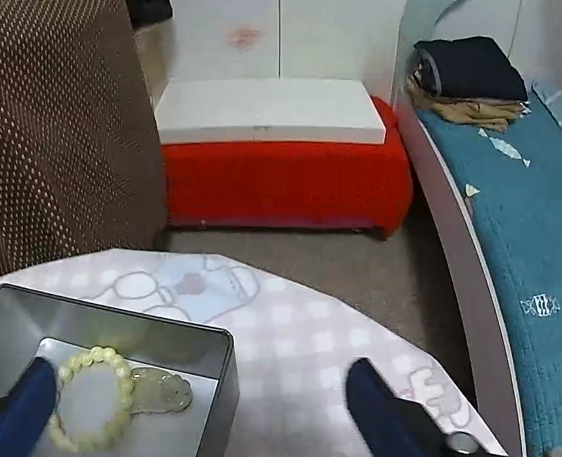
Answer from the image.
**Question:** please estimate depth for the spot at (x=436, y=156)
Report lengths in mm.
**Answer:** about 921 millimeters

**Question:** please estimate depth for the spot at (x=476, y=384)
Report lengths in mm.
**Answer:** about 643 millimeters

**Question:** please estimate depth for the metal tin at (x=207, y=452)
Report lengths in mm.
**Answer:** about 142 millimeters

**Question:** please estimate depth for the spot at (x=103, y=275)
Report lengths in mm.
**Answer:** about 269 millimeters

